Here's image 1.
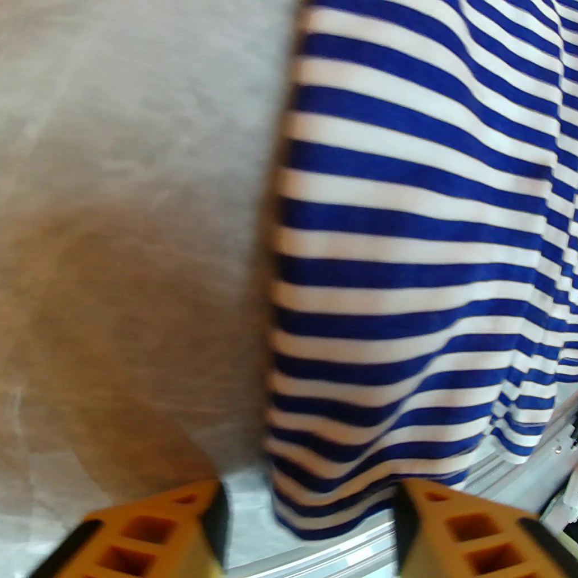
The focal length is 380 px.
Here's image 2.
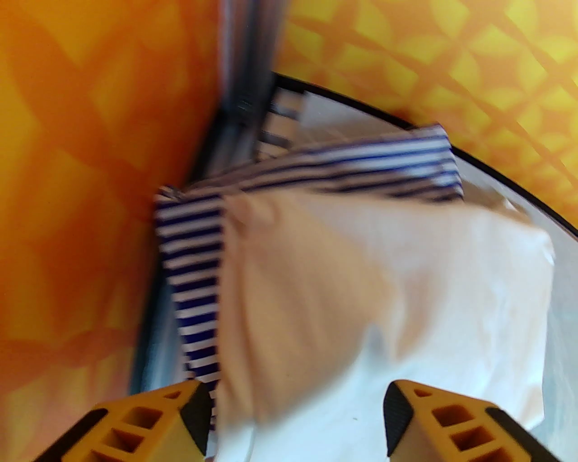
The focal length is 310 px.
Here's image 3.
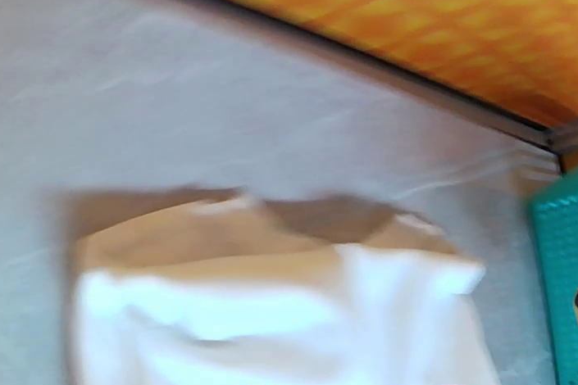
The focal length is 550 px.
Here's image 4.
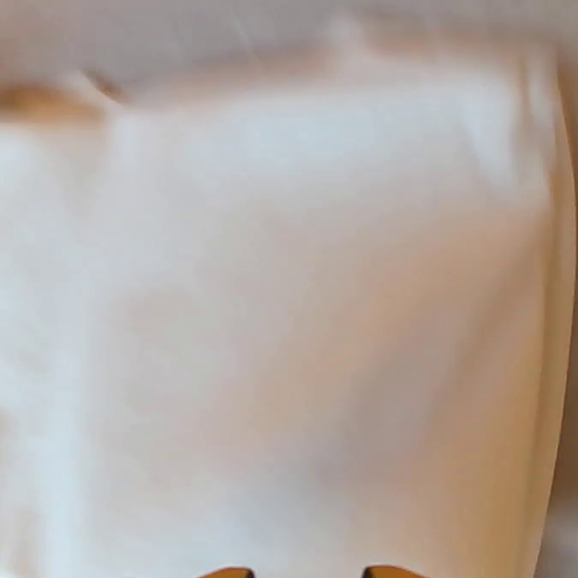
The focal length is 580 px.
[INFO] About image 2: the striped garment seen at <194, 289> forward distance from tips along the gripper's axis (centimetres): 7.5
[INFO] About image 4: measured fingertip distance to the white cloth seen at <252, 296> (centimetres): 10.0
